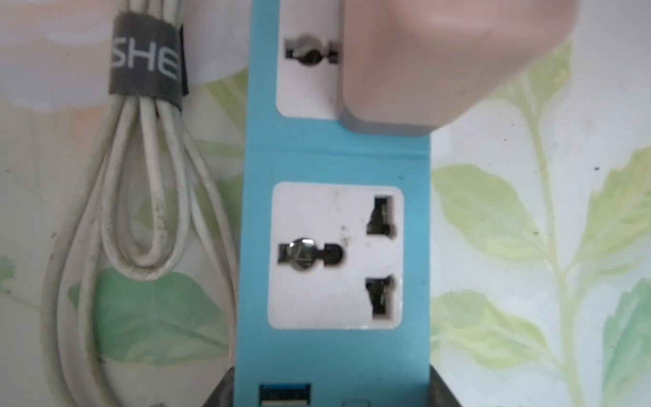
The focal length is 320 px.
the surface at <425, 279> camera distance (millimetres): 81
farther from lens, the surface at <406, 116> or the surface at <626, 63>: surface at <626, 63>
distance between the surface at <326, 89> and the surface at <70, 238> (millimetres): 94
